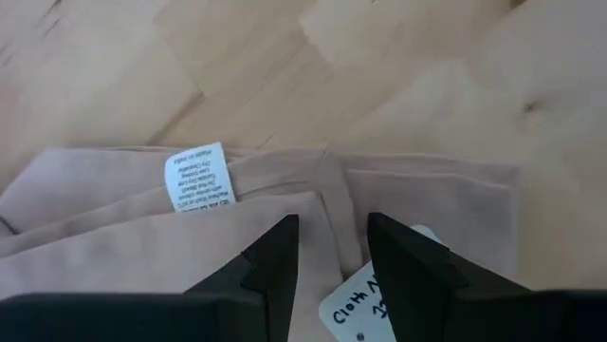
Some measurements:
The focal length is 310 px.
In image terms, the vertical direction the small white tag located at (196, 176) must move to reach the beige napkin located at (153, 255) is down.
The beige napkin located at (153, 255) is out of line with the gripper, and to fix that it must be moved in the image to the right.
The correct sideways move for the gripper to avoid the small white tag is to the right.
